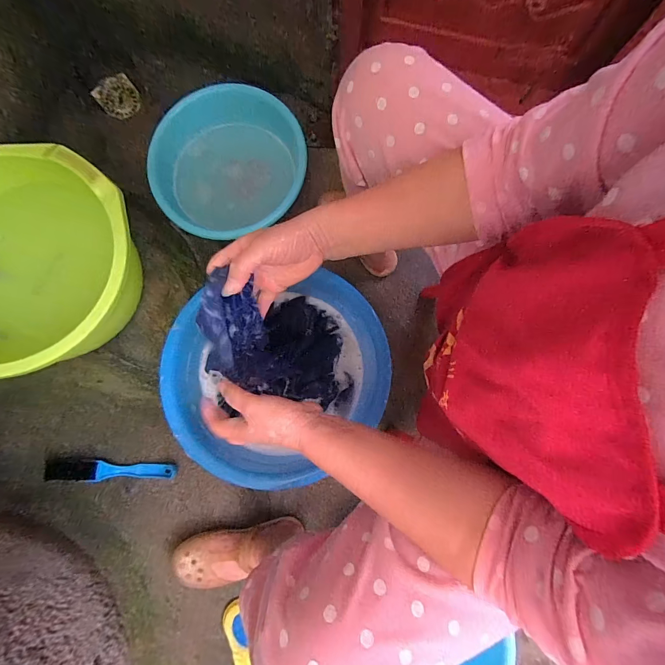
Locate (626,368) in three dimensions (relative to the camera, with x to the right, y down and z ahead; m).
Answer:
(0.146, 0.018, 0.167)

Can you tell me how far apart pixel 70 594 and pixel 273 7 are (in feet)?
3.788

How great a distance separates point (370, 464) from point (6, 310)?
865mm

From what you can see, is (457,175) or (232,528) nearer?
(457,175)

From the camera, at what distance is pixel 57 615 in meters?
0.505

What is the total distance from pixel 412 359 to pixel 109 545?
713 millimetres

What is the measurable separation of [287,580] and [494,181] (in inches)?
15.48

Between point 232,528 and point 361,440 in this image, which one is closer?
point 361,440

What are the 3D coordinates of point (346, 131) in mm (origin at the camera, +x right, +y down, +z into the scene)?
(16, -227, 378)

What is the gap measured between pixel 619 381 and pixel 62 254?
0.975 meters

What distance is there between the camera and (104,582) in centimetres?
60.2

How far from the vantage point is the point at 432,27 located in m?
0.644

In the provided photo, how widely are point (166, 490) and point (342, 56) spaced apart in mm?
988

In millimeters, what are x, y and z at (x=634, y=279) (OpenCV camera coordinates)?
(152, -27, 168)

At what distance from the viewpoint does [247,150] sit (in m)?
0.820

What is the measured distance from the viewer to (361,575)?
0.277 metres

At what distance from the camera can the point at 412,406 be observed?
76.4cm

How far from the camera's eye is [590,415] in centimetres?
17.3

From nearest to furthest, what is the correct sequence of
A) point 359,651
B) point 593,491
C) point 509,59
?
point 593,491
point 359,651
point 509,59

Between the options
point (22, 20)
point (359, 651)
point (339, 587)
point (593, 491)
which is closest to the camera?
point (593, 491)

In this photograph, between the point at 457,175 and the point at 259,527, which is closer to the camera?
the point at 457,175

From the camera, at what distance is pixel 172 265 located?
77.6cm

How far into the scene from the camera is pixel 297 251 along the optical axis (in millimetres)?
334
